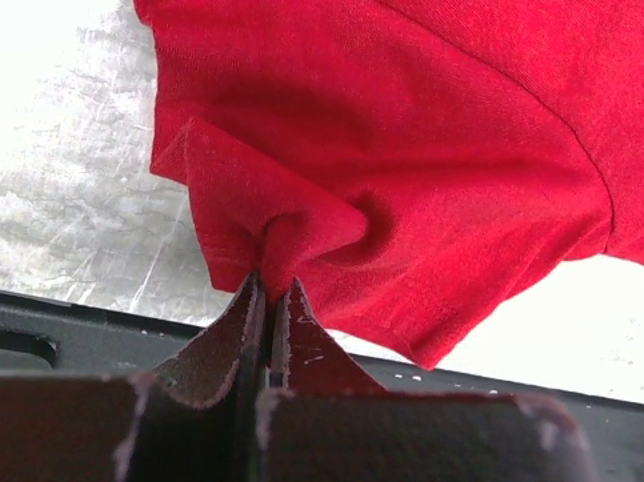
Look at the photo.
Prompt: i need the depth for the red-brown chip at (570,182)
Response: Not in the image.

Prompt: depth of the spot at pixel (626,365) relative to the cloth at (407,155), how much more
Response: 0.127 m.

Prompt: Next, the distance between the spot at pixel (182,204) and the spot at pixel (314,83).
Response: 0.059 m.

Prompt: Would you say the spot at pixel (83,209) lies more than 0.2 m from where the camera is?
Response: No.

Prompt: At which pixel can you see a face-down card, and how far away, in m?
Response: Not in frame.

